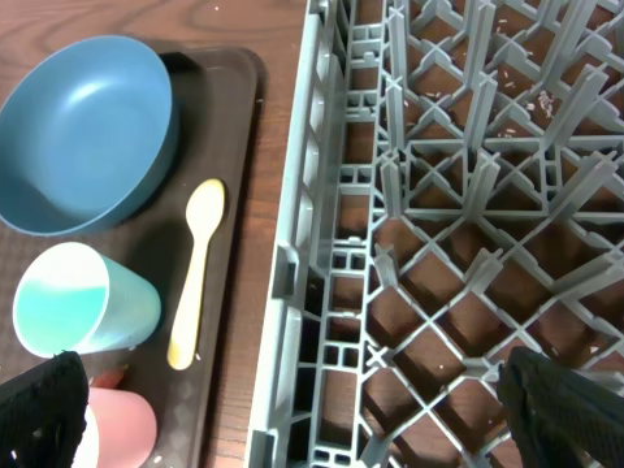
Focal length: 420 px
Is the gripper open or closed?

It is open.

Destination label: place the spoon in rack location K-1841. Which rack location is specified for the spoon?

The specified rack location for the spoon is K-1841.

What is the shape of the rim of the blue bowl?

The rim of the blue bowl is round.

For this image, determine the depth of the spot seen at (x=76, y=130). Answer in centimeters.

42.3

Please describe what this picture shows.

The picture shows a grey plastic dish rack on a wooden surface beside a dark tray holding a blue bowl, a pale green cup, a pink cup and a light-coloured spoon, with dark gripper fingers at the lower edges.

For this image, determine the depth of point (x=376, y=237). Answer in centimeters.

32.0

